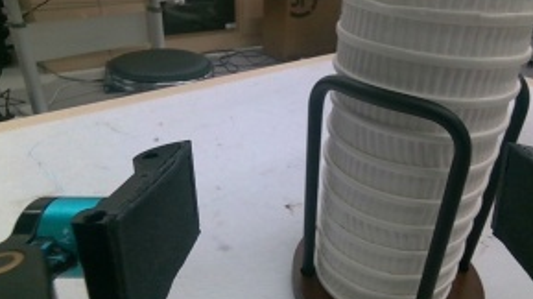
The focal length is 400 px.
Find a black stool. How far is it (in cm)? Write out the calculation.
Location: (153, 69)
Endpoints: (105, 75), (210, 61)
Size in the image = √((210 − 105)² + (75 − 61)²) = 106 px
Physical size ≈ 31.3 cm
Distance = focal length × physical size ÷ size in the image = 400 × 31.3 ÷ 106 = 118.1 cm
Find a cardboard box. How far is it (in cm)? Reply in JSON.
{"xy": [303, 2], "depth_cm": 258.4}
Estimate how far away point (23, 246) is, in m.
0.069
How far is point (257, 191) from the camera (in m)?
0.305
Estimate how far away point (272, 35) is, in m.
2.764
